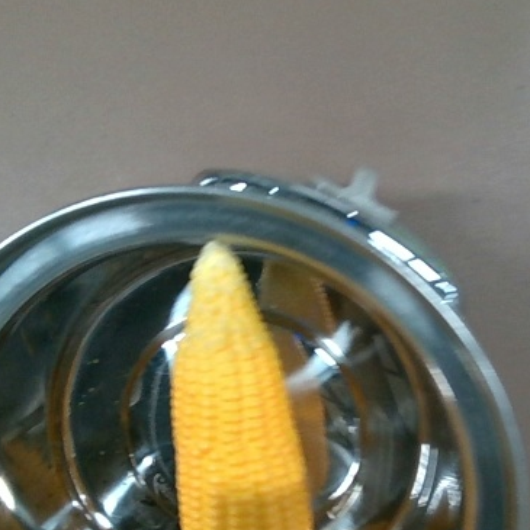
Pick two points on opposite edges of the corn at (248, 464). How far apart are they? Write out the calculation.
True span ≈ 4.4 cm
Edge pixels: (176, 472), (303, 459)
Span in the image = sqrt((303 - 176)^2 + (472 - 459)^2) = 128 px
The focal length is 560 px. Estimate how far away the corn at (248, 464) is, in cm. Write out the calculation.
Distance = focal length * true span / span in the image = 560 * 4.4 / 128 = 19.2 cm
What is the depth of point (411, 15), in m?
0.288
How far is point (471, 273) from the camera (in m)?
0.308
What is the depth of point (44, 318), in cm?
21.3
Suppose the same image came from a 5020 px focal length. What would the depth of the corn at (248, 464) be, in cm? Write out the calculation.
Distance = focal length * true span / span in the image = 5020 * 4.4 / 128 = 172.6 cm
